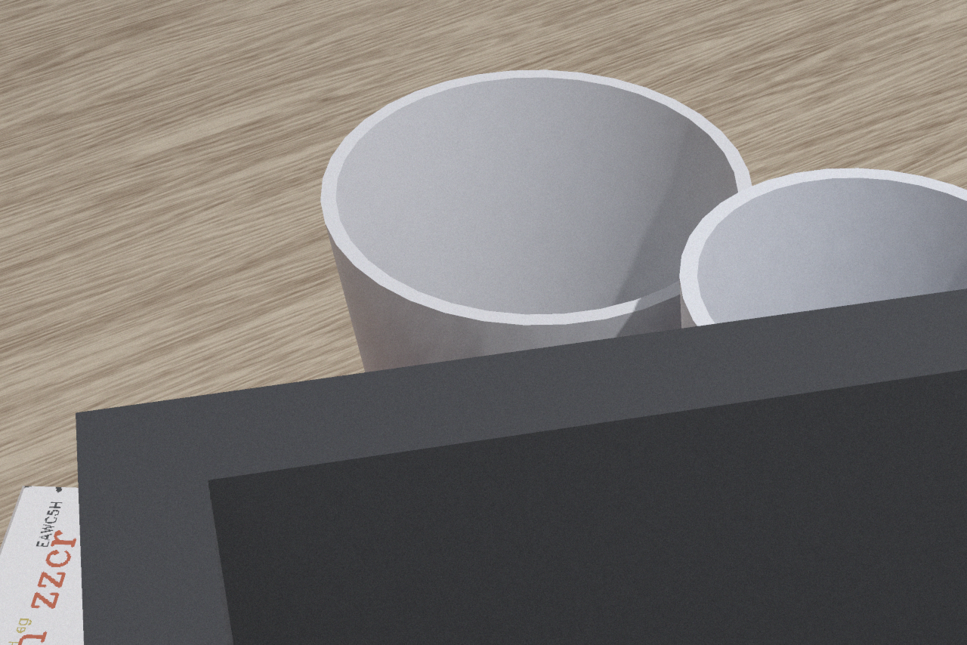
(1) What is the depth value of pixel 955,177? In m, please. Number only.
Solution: 1.703
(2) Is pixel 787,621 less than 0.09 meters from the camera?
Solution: No.
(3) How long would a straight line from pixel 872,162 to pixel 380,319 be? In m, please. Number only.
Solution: 1.442
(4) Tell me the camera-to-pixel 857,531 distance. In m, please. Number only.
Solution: 0.211
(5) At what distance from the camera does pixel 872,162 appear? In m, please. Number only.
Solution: 1.724
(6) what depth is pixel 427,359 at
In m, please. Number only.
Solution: 0.342
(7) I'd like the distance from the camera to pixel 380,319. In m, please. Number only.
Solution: 0.345
